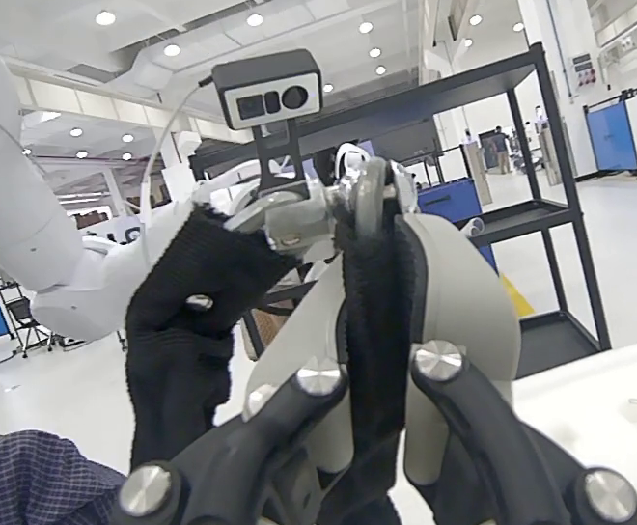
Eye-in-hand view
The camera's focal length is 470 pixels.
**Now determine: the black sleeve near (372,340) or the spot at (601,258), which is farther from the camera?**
The farther one is the spot at (601,258).

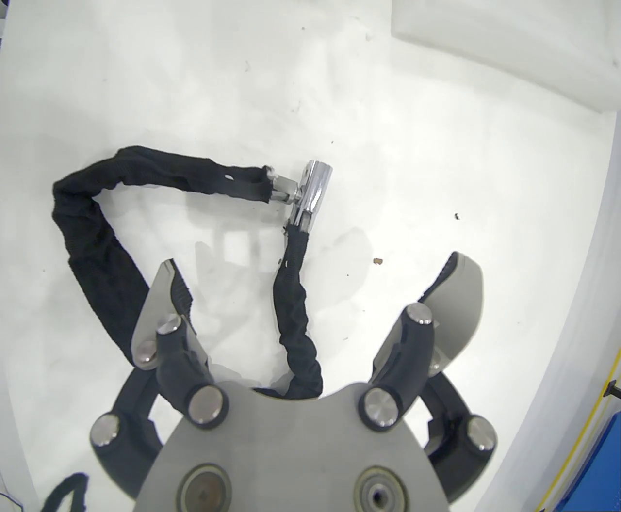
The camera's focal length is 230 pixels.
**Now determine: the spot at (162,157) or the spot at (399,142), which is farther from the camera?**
The farther one is the spot at (399,142).

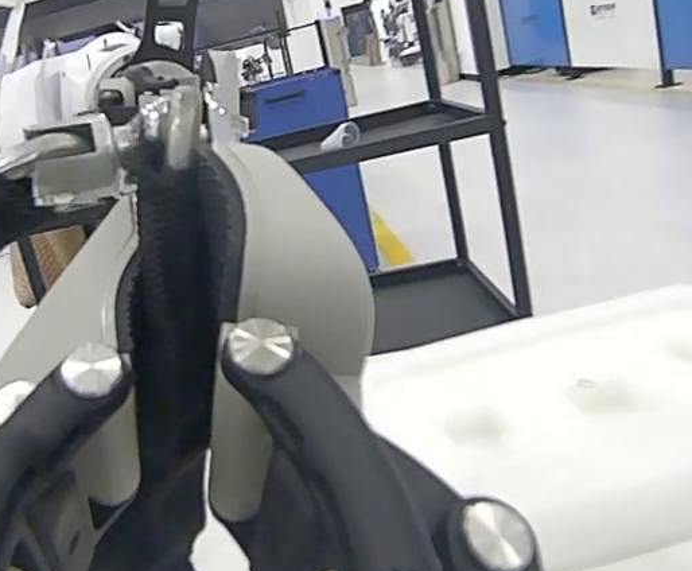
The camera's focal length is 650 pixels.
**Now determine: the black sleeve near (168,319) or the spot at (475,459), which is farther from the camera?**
The farther one is the spot at (475,459).

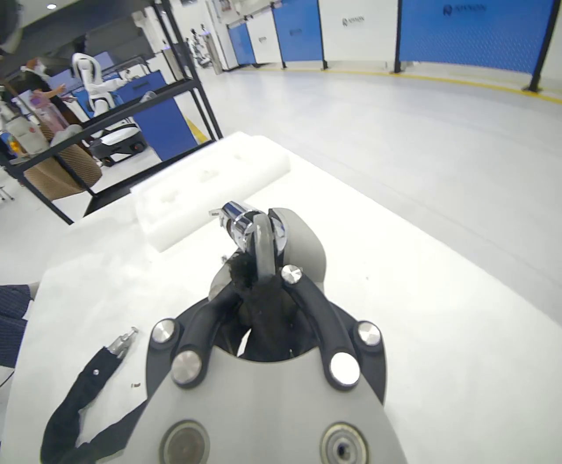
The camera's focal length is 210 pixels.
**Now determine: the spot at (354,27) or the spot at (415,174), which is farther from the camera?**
The farther one is the spot at (354,27).

